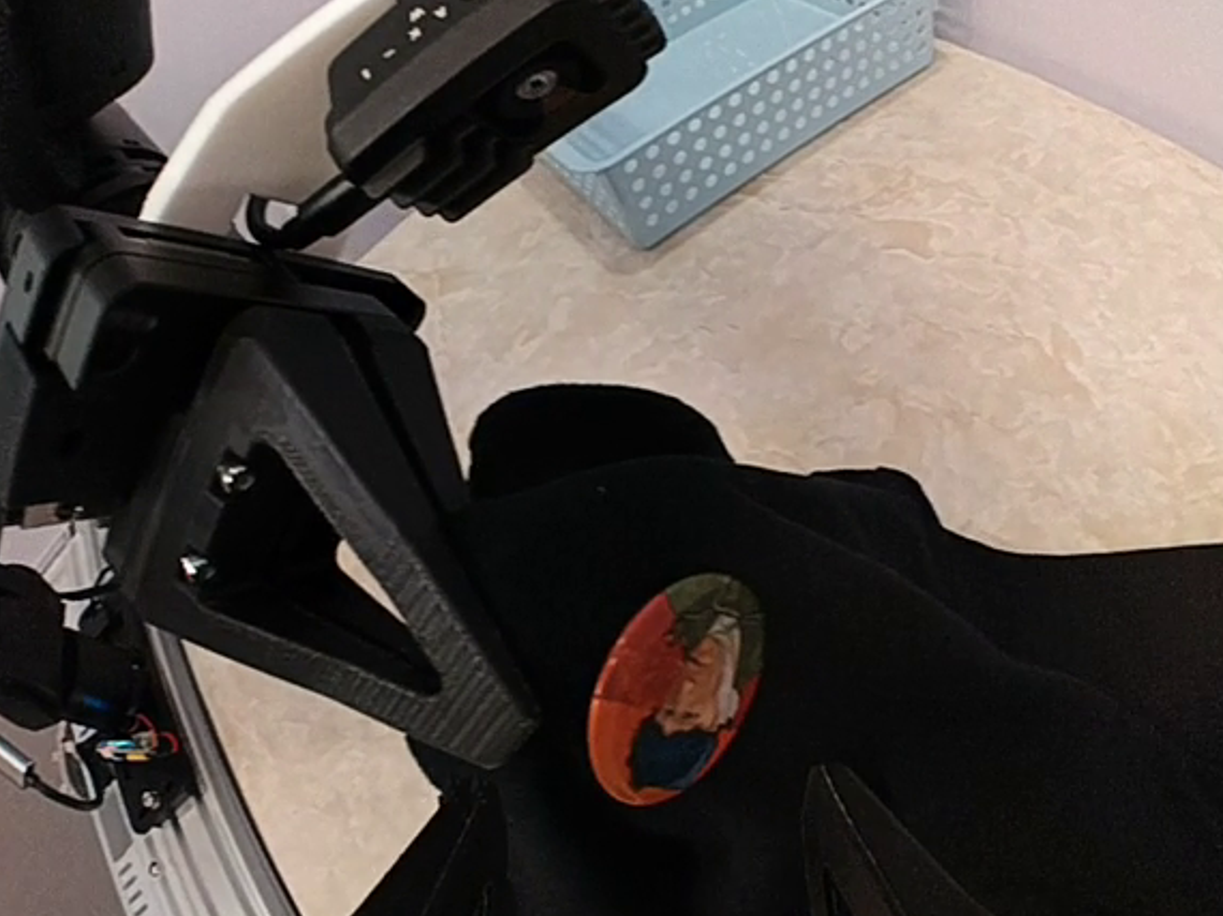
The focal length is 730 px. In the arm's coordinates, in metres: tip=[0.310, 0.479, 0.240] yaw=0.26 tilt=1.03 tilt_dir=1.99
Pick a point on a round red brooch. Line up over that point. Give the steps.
Round red brooch: at (681, 687)
Going straight down, the gripper lands at: (685, 809)
Gap right in the image ≈ 0.003 m
Gap up in the image ≈ 0.020 m
Image right, in the arm's axes = (cos(yaw), sin(yaw)) = (cos(0.26), sin(0.26)) = (0.966, 0.257)
Image up, in the arm's axes = (-sin(yaw), cos(yaw)) = (-0.257, 0.966)
Move = gap right × image right + gap up × image up = 0.003 × (0.966, 0.257) + 0.020 × (-0.257, 0.966) = (-0.002, 0.020) m
Goal = tip + move = (0.310, 0.479) + (-0.002, 0.020) = (0.308, 0.499) m
Length of the move = √((-0.002)² + 0.020²) = 0.02010 m
Lined up before the move (within 0.02 m)? 0.02010 ≥ 0.02, so no
